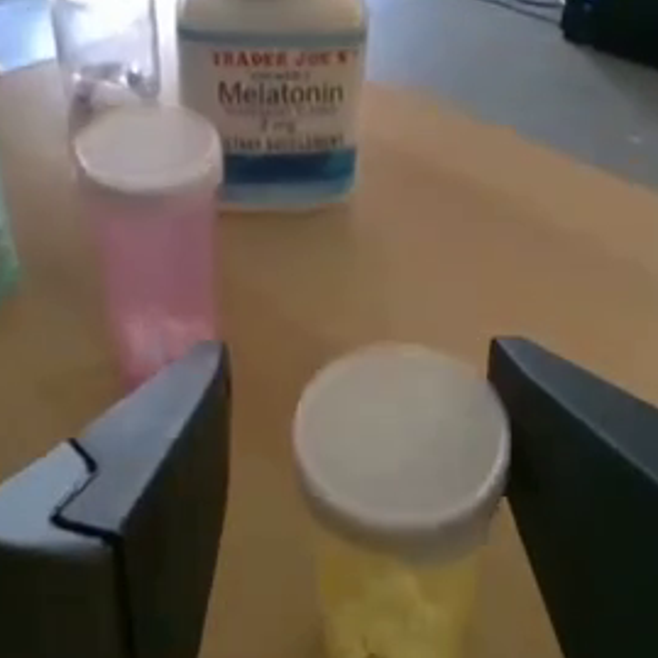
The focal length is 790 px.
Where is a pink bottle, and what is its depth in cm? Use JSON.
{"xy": [147, 147], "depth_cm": 14.0}
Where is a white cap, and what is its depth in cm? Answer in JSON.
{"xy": [397, 424], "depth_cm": 8.8}
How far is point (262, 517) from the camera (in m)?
0.152
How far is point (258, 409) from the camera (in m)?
0.172
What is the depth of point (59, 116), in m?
0.260
